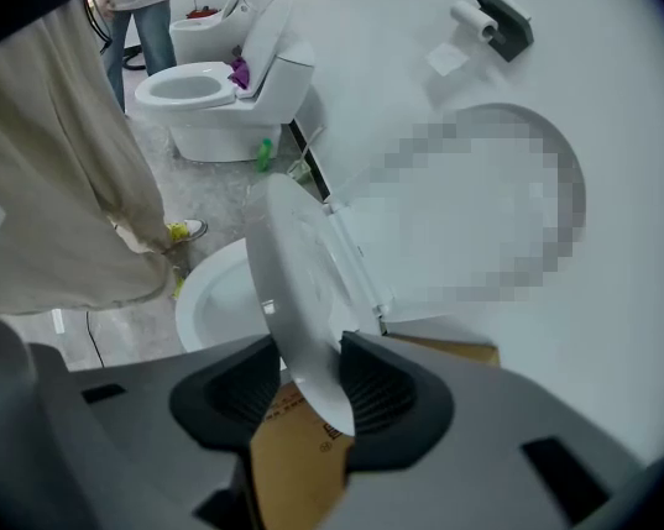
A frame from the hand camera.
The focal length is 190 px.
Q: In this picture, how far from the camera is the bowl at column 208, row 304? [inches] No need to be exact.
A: 17
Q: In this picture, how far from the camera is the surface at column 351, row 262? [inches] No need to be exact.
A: 20
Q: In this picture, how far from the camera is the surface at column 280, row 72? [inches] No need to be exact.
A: 17
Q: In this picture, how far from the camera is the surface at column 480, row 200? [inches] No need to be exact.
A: 12
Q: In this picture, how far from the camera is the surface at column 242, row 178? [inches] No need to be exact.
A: 33
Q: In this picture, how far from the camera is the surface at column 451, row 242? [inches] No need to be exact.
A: 14
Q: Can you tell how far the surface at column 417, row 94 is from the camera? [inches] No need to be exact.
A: 16
